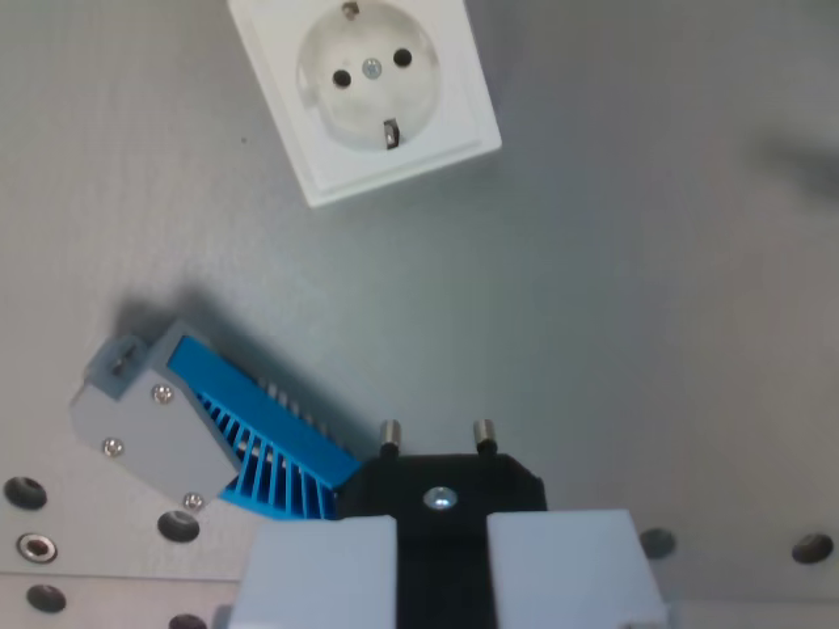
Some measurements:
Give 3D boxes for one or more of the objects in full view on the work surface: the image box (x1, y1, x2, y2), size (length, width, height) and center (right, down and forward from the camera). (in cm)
blue and gray connector: [71, 322, 359, 519], [10.3, 4.2, 4.2], [-7.7, 4.4, 30.6] cm

